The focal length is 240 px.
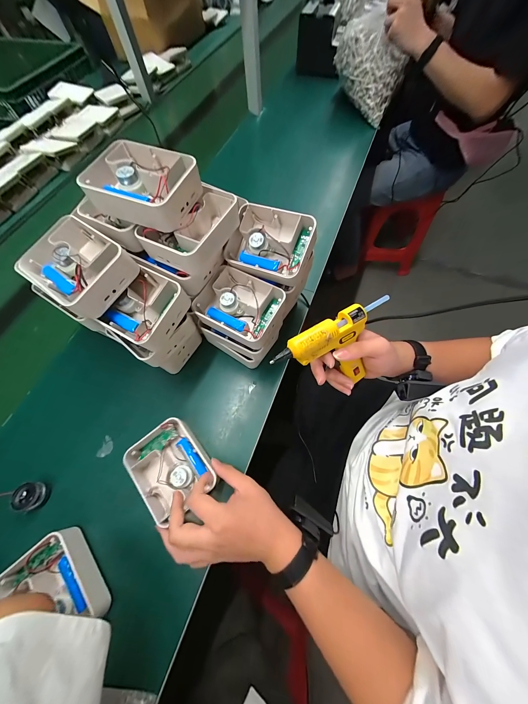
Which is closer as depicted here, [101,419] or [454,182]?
[101,419]

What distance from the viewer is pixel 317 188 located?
1.14 metres

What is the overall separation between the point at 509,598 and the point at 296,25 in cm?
150.5

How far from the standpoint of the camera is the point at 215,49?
1.01m

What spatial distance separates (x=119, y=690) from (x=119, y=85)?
1.63 meters

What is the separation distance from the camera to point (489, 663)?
0.516 ft

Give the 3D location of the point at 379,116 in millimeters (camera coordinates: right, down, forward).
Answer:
(373, -756, 767)

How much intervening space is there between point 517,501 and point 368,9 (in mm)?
1227

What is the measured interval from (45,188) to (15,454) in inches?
31.35

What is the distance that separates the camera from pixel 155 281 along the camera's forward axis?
0.36 m

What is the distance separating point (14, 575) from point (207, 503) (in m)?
0.29

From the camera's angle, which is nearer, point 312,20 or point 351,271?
point 312,20

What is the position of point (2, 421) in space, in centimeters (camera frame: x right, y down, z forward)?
(-48.3, 12.8, 44.1)

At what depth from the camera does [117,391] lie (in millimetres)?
547

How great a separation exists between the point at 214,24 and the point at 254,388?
76.55 inches

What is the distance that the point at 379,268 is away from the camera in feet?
4.61

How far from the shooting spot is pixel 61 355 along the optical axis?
506mm

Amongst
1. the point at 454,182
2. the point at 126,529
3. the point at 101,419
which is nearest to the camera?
the point at 126,529

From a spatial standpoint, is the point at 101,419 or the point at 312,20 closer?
the point at 101,419

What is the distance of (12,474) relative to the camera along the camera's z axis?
0.41 m

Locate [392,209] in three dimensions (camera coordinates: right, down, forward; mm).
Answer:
(578, -640, 1074)

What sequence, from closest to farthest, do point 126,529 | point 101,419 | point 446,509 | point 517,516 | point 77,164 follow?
point 517,516, point 446,509, point 126,529, point 101,419, point 77,164

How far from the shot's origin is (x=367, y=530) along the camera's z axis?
375 mm
